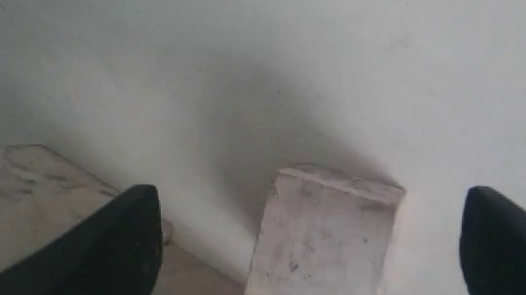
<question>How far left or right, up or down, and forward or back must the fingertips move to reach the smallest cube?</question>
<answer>right: 0.4 cm, down: 0.7 cm, forward: 1.0 cm</answer>
